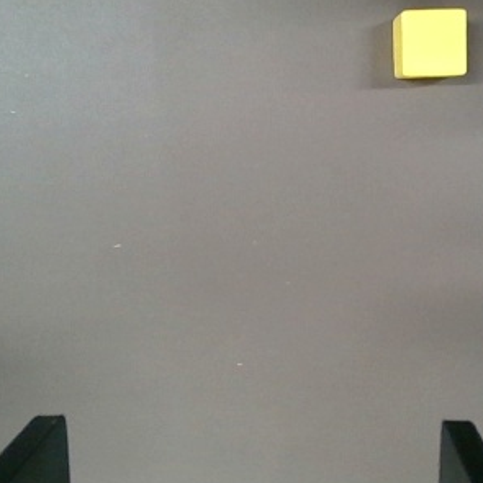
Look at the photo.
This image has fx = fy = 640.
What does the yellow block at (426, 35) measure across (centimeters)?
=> 5.4 centimeters, roughly.
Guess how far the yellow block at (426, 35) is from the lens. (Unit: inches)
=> It's about 18.8 inches away.
